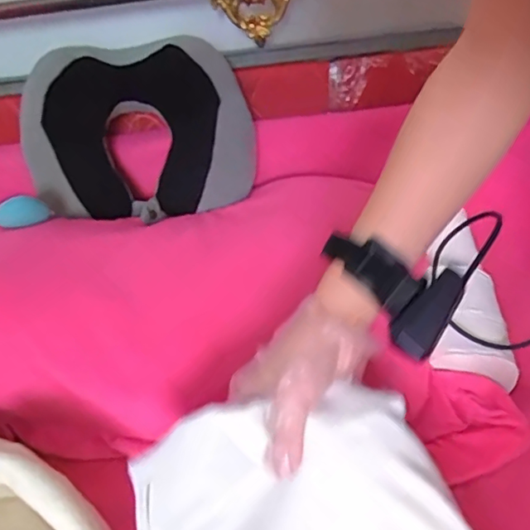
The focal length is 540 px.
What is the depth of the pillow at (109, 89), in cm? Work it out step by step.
Opposite edges: (19, 128), (254, 128)
Actual span: about 32.9 cm
Span in pixels = 254 - 19 = 235 px
Distance = focal length * actual span / span in pixels = 540 * 32.9 / 235 = 75.6 cm
